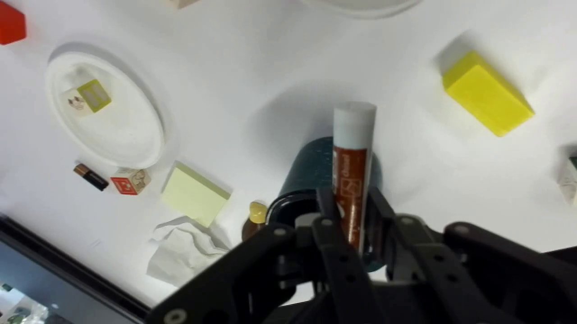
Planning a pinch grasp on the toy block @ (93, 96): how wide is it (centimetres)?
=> 4.3 cm
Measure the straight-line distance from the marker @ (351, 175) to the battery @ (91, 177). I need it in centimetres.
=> 45.0 cm
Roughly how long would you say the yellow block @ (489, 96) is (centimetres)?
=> 6.5 cm
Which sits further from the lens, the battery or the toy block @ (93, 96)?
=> The battery
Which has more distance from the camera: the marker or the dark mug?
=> The dark mug
